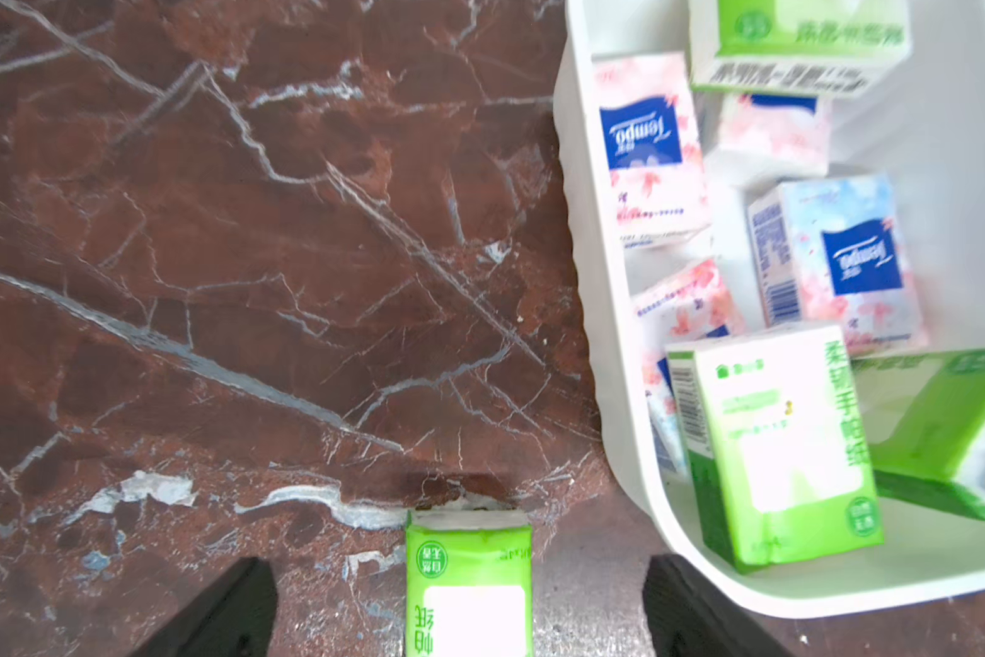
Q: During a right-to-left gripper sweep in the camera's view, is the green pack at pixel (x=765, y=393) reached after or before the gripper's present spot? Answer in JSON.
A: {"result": "before"}
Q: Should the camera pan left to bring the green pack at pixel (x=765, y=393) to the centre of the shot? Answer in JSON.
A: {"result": "no"}
